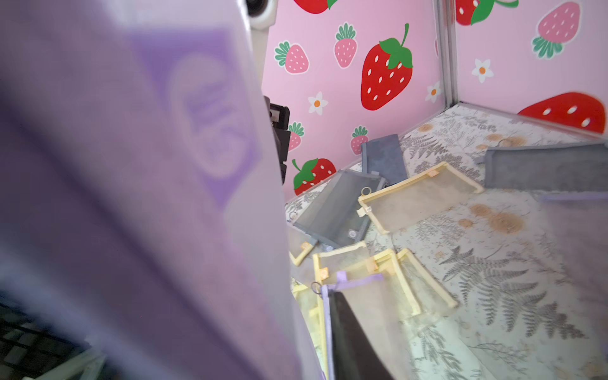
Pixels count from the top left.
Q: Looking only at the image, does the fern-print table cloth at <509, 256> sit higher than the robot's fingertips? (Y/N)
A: Y.
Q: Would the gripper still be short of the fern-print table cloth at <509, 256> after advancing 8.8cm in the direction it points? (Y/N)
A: Y
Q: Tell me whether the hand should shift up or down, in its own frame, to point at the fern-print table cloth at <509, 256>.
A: The gripper should go down.
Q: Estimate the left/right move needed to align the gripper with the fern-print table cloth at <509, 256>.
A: That's 32.9cm right.
